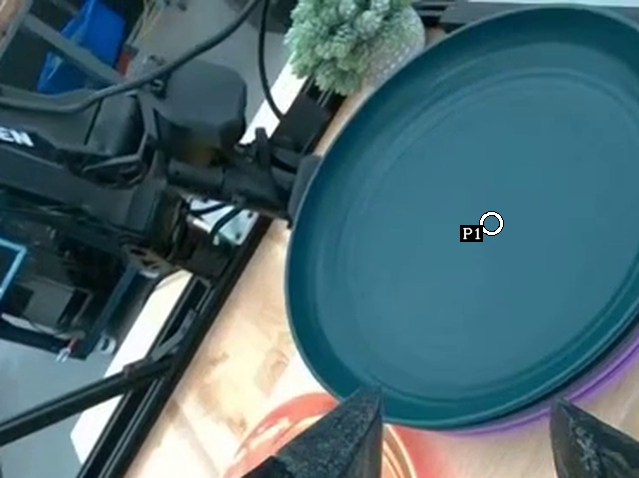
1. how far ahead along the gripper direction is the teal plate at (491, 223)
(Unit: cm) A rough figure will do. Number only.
15
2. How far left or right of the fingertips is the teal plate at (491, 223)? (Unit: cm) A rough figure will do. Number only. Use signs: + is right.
+3
